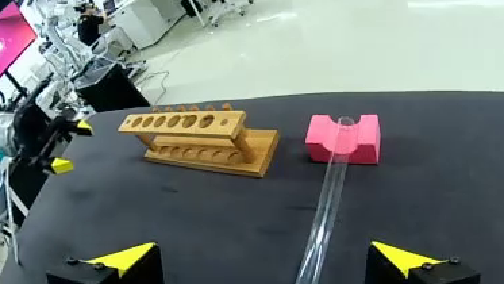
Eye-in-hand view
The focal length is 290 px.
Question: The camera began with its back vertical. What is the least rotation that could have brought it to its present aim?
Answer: 42°

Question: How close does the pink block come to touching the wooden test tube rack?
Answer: 58 mm

